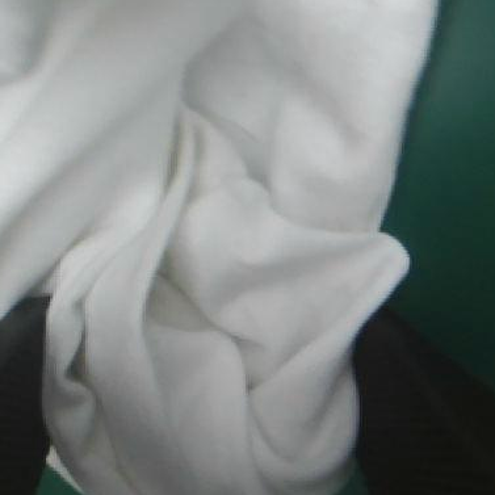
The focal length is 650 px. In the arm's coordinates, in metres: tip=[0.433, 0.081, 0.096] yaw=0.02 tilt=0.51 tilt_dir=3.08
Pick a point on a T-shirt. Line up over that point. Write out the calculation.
T-shirt: at (108, 152)
Spot straight below the gripper: (205, 346)
Error right in the picture ≈ -0.017 m
Error up in the picture ≈ 0.036 m
Picture right, in the arm's axes = (cos(yaw), sin(yaw)) = (cos(0.02), sin(0.02)) = (1.000, 0.020)
Picture up, in the arm's axes = (-sin(yaw), cos(yaw)) = (-0.020, 1.000)
Move = error right × picture right + error up × picture up = -0.017 × (1.000, 0.020) + 0.036 × (-0.020, 1.000) = (-0.018, 0.036) m
Goal = tip + move = (0.433, 0.081) + (-0.018, 0.036) = (0.415, 0.117) m
Length of the move = √((-0.018)² + 0.036²) = 0.040 m
Lined up to begin with (within 0.02 m)? 0.040 ≥ 0.02, so no
